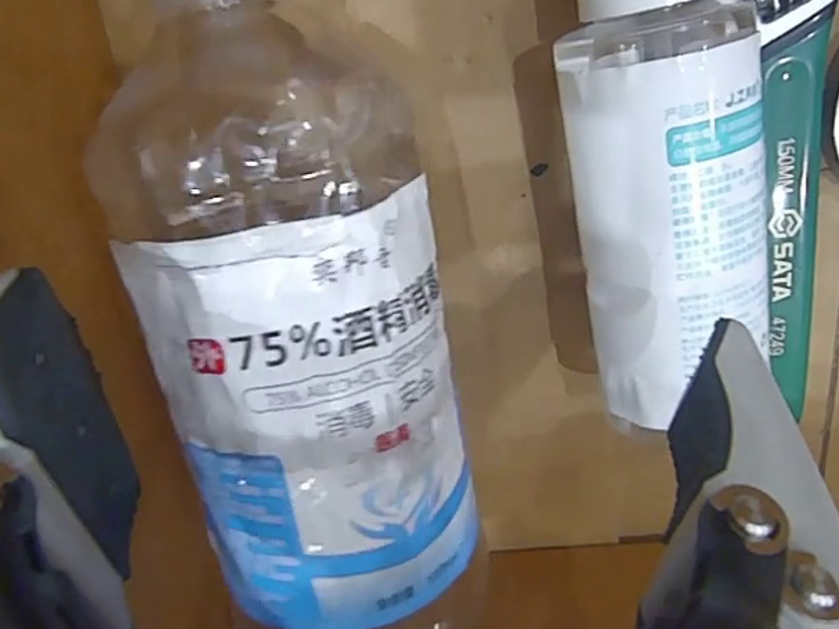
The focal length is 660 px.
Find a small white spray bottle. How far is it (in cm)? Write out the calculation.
Pixel: (661, 72)
Endpoints: (561, 99), (761, 71)
Size in the image = √((761 - 561)² + (99 - 71)²) = 202 px
True size ≈ 4.2 cm
Depth = focal length · true size / size in the image = 660 · 4.2 / 202 = 13.7 cm
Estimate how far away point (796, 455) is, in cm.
9.6
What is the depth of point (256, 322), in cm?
13.0
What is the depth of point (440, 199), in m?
0.184
